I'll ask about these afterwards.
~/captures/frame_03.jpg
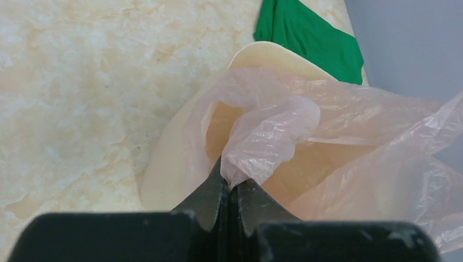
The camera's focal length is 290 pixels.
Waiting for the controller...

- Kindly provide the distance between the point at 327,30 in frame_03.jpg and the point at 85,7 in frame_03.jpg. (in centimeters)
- approximately 53.2 centimeters
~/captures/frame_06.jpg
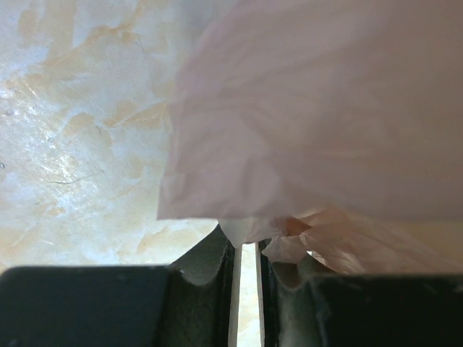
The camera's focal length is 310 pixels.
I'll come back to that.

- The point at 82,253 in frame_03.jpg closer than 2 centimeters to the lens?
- no
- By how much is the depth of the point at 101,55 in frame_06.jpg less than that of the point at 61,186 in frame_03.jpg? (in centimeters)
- 27.8 centimeters
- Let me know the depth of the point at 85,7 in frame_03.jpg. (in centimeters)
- approximately 45.9 centimeters
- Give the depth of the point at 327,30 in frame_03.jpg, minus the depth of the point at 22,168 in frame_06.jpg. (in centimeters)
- 56.0 centimeters
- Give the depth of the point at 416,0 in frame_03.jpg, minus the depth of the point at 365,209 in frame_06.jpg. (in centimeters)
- 51.6 centimeters
